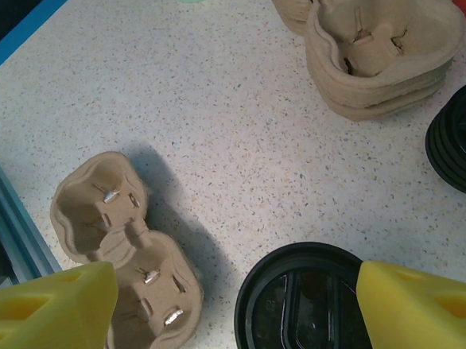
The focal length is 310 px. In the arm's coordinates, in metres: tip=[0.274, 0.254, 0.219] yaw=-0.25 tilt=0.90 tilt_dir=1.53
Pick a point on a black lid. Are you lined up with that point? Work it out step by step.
Black lid: at (297, 303)
Spot straight below the gripper: (277, 285)
Error right in the picture ≈ 0.010 m
Error up in the picture ≈ -0.010 m
Picture right, in the arm's axes = (cos(yaw), sin(yaw)) = (cos(-0.25), sin(-0.25)) = (0.969, -0.247)
Picture up, in the arm's axes = (-sin(yaw), cos(yaw)) = (0.247, 0.969)
Move = error right × picture right + error up × picture up = 0.010 × (0.969, -0.247) + (-0.010) × (0.247, 0.969) = (0.007, -0.012) m
Goal = tip + move = (0.274, 0.254) + (0.007, -0.012) = (0.281, 0.242) m
Length of the move = √(0.007² + (-0.012)²) = 0.014 m
Lined up (within 0.02 m)? 0.014 < 0.02, so yes
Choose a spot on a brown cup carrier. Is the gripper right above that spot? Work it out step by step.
Brown cup carrier: at (99, 207)
Spot straight below the gripper: (277, 285)
Error right in the picture ≈ -0.220 m
Error up in the picture ≈ 0.091 m
Picture right, in the arm's axes = (cos(yaw), sin(yaw)) = (cos(-0.25), sin(-0.25)) = (0.969, -0.247)
Picture up, in the arm's axes = (-sin(yaw), cos(yaw)) = (0.247, 0.969)
Move = error right × picture right + error up × picture up = -0.220 × (0.969, -0.247) + 0.091 × (0.247, 0.969) = (-0.191, 0.143) m
Goal = tip + move = (0.274, 0.254) + (-0.191, 0.143) = (0.083, 0.397) m
Length of the move = √((-0.191)² + 0.143²) = 0.239 m
Lined up (within 0.02 m)? 0.239 ≥ 0.02, so no
